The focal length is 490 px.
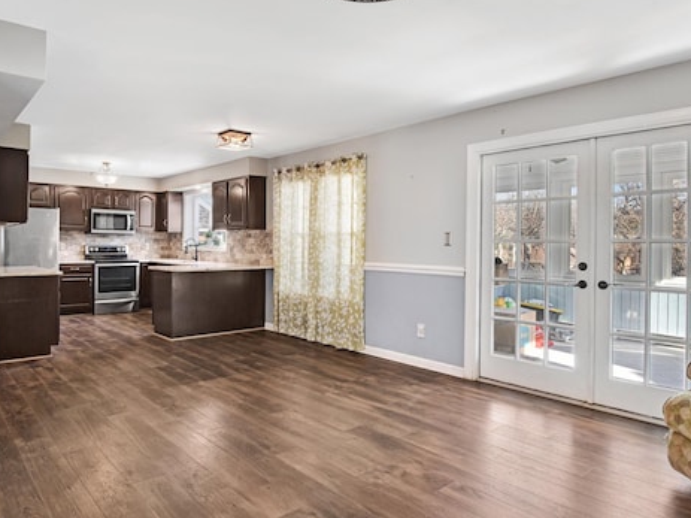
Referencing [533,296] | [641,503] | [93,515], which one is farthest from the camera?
[533,296]

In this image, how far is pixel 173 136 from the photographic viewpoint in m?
5.30

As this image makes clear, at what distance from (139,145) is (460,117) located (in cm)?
379

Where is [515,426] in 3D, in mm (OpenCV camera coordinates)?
(1093, 1086, 3388)

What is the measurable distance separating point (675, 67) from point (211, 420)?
3801 millimetres

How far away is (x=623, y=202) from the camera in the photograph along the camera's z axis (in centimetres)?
367

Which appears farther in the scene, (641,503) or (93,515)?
(641,503)

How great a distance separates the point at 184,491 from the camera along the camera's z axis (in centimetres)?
231

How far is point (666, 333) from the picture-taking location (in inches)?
139

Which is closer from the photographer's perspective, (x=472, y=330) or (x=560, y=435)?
(x=560, y=435)

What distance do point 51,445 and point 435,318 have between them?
10.8 ft

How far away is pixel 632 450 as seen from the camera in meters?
3.08

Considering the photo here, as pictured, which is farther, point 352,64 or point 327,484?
point 352,64

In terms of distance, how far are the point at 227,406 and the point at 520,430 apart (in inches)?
77.7

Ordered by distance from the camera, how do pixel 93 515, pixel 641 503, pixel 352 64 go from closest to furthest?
1. pixel 93 515
2. pixel 641 503
3. pixel 352 64

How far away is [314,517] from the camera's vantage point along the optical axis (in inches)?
85.5

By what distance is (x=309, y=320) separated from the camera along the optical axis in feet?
19.7

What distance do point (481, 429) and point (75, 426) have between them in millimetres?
2607

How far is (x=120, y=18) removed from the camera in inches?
95.9

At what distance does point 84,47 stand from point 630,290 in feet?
13.0

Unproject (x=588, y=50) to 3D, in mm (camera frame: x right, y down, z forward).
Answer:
(1449, -1262, 3076)

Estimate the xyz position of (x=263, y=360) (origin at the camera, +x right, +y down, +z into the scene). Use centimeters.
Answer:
(-85, 103, 497)

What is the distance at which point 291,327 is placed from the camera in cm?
629
